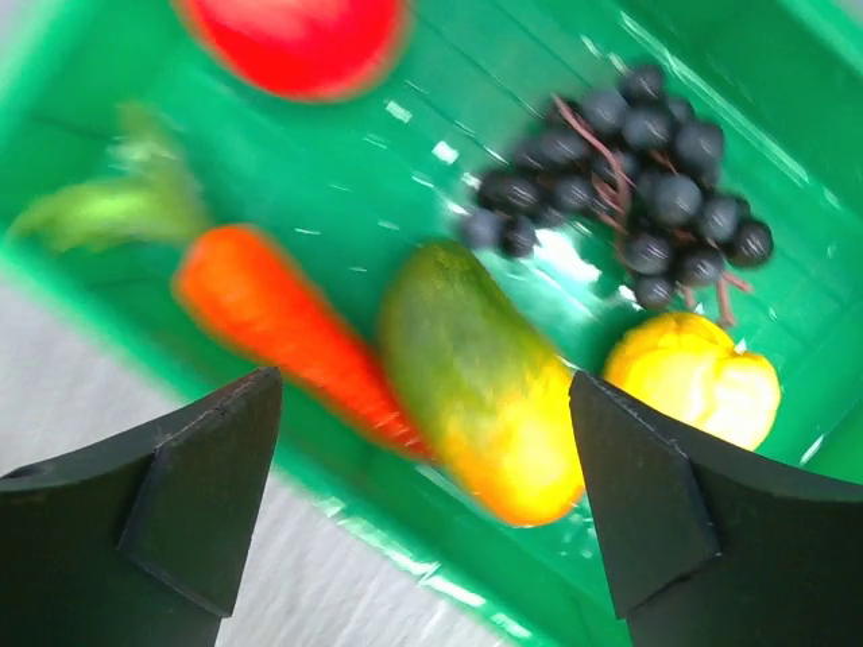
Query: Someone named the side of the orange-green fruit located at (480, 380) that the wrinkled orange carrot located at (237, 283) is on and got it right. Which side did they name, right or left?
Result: left
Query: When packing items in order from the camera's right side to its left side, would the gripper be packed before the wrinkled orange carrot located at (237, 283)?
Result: yes
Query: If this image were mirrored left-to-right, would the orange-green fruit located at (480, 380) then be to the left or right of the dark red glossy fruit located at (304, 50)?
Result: left
